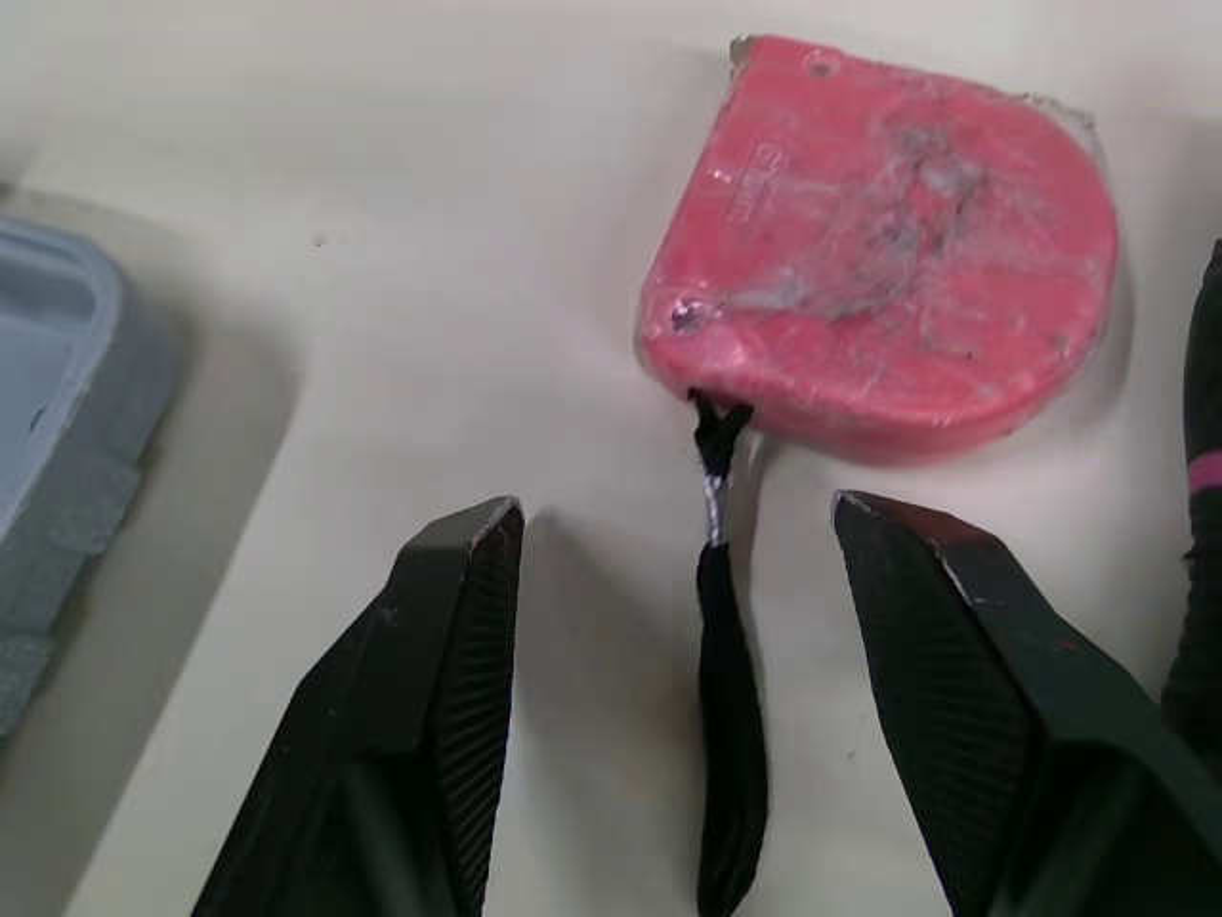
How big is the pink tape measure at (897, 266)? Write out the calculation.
True size ≈ 5.8 cm
Endpoints: (676, 209), (1102, 320)
Size in pixels = √((1102 - 676)² + (320 - 209)²) = 440 px
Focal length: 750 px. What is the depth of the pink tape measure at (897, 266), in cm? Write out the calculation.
Distance from the camera = focal length × true size / size in pixels = 750 × 5.8 / 440 = 9.9 cm
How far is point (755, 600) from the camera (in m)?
0.10
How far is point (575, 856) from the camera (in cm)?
8.9
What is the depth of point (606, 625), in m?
0.10
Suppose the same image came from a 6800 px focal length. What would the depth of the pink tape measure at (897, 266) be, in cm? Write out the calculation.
Distance from the camera = focal length × true size / size in pixels = 6800 × 5.8 / 440 = 89.6 cm
